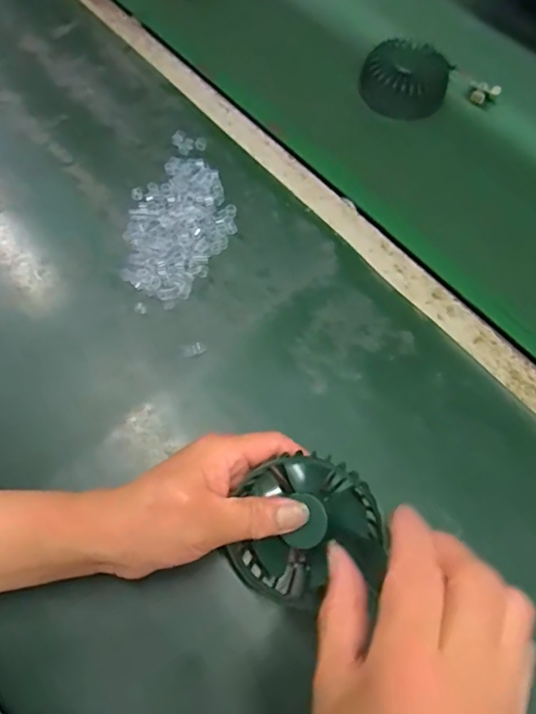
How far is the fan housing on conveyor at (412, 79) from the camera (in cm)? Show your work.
Edges: (360, 69), (454, 69)
Real span ≈ 9.5 cm
Span in pixels = 454 - 360 = 94 px
Focal length ≈ 520 px
Depth = focal length · real span / span in pixels = 520 · 9.5 / 94 = 52.6 cm
